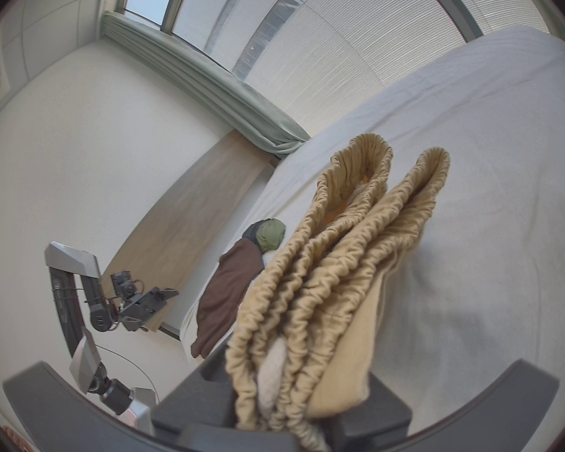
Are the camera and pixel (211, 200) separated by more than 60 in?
No
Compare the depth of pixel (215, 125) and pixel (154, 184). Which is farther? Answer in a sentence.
Pixel (215, 125) is further.
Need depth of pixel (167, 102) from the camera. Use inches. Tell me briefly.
Maybe 40.1 in.
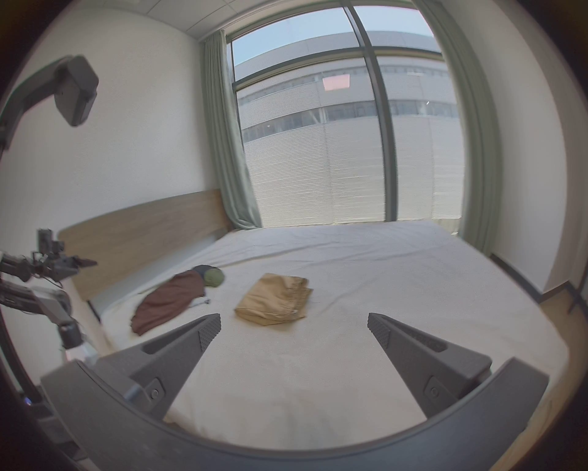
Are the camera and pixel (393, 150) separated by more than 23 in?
Yes
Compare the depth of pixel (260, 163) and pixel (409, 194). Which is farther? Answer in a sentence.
Pixel (260, 163) is further.
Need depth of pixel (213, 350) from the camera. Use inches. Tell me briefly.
Maybe 14.7 in.
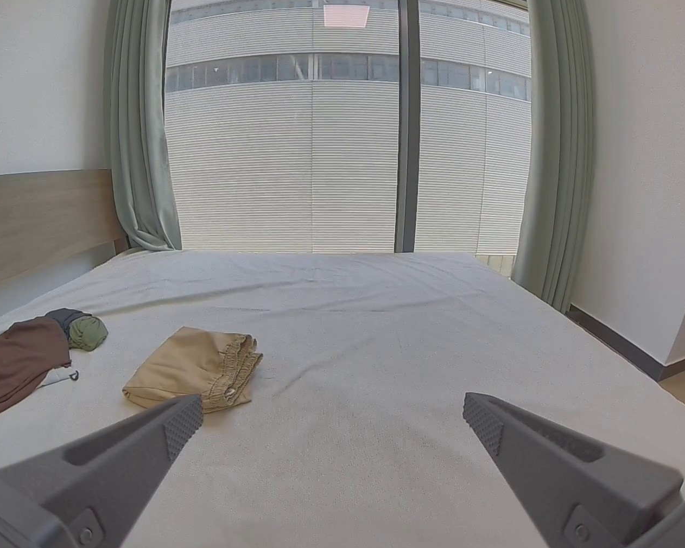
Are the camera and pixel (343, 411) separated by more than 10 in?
Yes
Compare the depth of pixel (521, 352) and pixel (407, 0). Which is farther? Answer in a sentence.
Pixel (407, 0) is further.
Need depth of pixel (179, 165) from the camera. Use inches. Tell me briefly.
Maybe 54.4 in.
